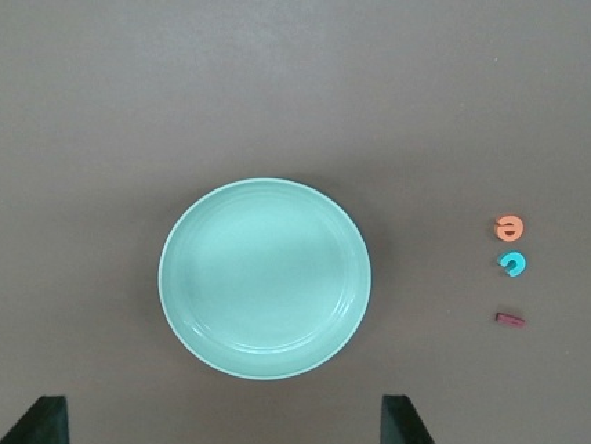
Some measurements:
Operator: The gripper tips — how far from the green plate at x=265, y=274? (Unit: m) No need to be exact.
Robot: 0.35
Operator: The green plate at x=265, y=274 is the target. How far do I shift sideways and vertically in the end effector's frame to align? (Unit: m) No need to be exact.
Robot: right 0.02, then down 0.04
